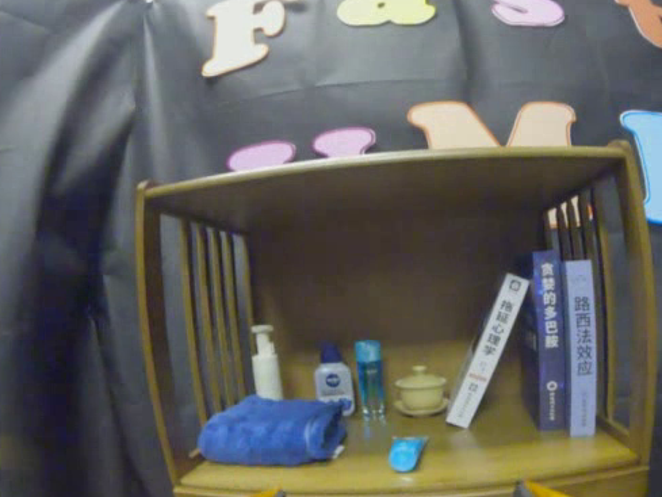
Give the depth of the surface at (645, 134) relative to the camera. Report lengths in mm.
772mm

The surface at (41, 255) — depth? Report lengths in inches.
28.5in

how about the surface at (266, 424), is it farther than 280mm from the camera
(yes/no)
yes

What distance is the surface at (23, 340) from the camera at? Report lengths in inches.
25.4in

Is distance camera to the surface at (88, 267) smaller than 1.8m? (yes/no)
yes

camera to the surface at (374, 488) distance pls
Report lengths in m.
0.394m

